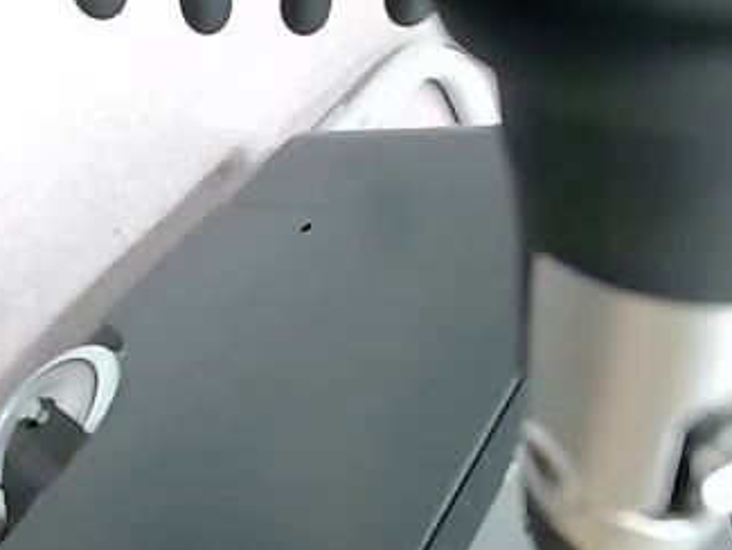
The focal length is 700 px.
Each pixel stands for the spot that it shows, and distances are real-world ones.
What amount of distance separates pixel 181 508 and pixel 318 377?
0.103 meters

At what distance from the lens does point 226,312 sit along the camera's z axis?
49.9 cm

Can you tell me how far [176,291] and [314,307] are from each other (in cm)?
15.3

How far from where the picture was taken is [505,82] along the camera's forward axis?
2.49 inches

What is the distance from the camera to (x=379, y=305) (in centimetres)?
42.8

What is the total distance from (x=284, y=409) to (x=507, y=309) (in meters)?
0.134

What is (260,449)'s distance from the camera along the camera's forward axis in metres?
0.381

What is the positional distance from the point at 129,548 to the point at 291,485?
9.8 centimetres

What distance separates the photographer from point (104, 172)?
24.56 inches

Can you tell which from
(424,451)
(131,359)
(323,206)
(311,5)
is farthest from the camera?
(323,206)

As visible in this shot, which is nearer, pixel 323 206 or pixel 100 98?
pixel 323 206

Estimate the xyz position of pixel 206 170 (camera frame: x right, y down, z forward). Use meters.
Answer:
(-0.165, -0.107, 0.700)

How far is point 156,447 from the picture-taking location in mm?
421

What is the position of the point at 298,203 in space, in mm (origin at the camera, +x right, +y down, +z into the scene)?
(-57, -58, 572)

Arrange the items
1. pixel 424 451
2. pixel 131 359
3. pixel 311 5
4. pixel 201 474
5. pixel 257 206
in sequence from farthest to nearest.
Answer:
pixel 257 206
pixel 131 359
pixel 201 474
pixel 424 451
pixel 311 5

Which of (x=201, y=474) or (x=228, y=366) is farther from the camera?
(x=228, y=366)

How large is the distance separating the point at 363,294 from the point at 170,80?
35.4 centimetres

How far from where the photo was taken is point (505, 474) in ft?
1.020

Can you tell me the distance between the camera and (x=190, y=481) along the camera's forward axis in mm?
386

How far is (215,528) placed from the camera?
0.353 m

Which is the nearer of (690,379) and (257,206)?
(690,379)

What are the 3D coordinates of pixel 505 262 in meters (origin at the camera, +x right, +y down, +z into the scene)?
(0.078, -0.007, 0.411)
